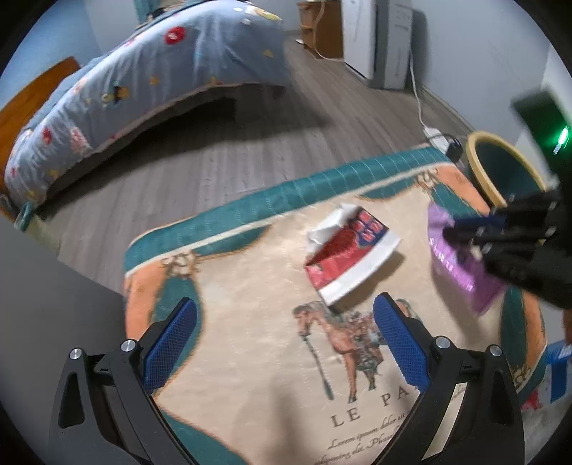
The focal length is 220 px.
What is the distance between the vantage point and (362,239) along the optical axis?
210 millimetres

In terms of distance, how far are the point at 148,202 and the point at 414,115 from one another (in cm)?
112.9

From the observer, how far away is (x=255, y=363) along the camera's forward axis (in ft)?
0.59

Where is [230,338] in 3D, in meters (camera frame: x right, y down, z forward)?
(-0.055, 0.101, 0.195)

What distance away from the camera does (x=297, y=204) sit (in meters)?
0.25

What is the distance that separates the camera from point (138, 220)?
60.7cm

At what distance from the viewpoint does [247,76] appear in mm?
574

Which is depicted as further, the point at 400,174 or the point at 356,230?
the point at 400,174

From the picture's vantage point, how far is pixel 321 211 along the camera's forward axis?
245 mm

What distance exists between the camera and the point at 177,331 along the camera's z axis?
0.276 ft

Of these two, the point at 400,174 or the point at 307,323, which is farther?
the point at 400,174

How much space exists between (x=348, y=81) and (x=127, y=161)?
1216 millimetres

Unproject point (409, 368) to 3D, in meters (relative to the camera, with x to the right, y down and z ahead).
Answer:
(0.049, 0.052, 0.065)

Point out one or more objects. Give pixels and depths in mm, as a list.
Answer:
- rug [250, 304]: 210 mm
- blue quilt [143, 82]: 518 mm
- wrapper [461, 261]: 152 mm

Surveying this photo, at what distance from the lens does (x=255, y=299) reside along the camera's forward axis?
21.3cm

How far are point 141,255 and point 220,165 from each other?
0.51 meters

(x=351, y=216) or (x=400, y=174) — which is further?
(x=400, y=174)
